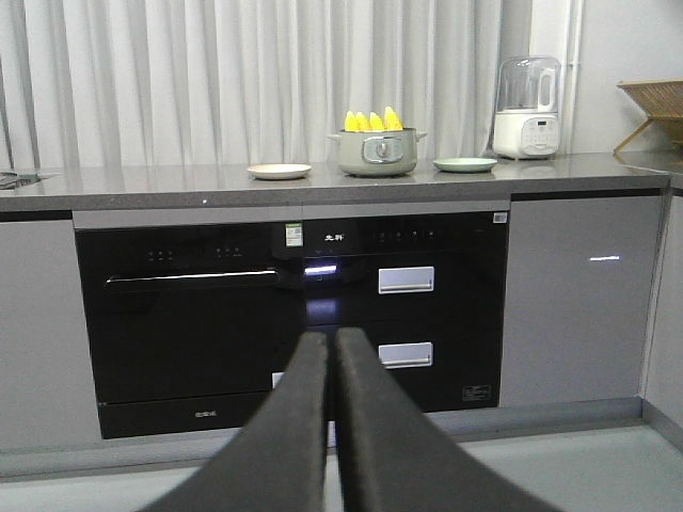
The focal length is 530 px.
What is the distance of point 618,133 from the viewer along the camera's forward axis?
2.138m

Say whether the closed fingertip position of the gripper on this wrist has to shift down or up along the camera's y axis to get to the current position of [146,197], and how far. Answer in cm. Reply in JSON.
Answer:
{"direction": "up", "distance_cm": 12.3}

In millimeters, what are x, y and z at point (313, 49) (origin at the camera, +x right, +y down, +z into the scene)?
(-58, -674, 1942)

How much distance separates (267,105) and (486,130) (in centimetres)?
84.7

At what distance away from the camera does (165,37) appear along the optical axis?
1884 millimetres

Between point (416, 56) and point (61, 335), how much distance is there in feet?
4.943

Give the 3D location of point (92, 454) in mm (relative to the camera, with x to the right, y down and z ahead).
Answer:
(-678, 635, 1534)

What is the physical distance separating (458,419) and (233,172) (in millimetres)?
1059

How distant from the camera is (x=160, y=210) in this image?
1383mm

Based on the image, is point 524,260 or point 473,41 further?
point 473,41

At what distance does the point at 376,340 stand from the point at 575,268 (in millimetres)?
622

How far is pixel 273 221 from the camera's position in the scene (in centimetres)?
142.7

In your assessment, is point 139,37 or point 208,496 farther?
point 139,37

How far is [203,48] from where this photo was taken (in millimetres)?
1890

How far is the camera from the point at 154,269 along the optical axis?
141.7 centimetres

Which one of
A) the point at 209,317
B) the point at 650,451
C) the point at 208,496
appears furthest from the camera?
the point at 650,451

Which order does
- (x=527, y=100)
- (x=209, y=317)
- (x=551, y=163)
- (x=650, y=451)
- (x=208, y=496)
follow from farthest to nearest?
(x=527, y=100) > (x=551, y=163) > (x=650, y=451) > (x=209, y=317) > (x=208, y=496)

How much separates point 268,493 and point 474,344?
1622mm

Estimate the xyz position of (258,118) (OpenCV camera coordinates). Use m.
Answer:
(-0.261, -0.427, 1.971)

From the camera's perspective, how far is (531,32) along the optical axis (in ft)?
6.666

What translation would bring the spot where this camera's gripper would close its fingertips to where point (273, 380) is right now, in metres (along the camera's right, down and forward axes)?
(-0.160, 0.395, 1.418)

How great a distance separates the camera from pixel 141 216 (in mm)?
1380

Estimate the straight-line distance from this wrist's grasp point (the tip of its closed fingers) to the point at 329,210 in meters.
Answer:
1.320

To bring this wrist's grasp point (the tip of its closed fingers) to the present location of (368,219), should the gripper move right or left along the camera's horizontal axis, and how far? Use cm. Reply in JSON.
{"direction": "right", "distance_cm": 10.9}

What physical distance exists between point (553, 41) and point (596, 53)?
0.593 feet

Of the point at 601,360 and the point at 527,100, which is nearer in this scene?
the point at 601,360

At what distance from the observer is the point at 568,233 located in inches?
60.27
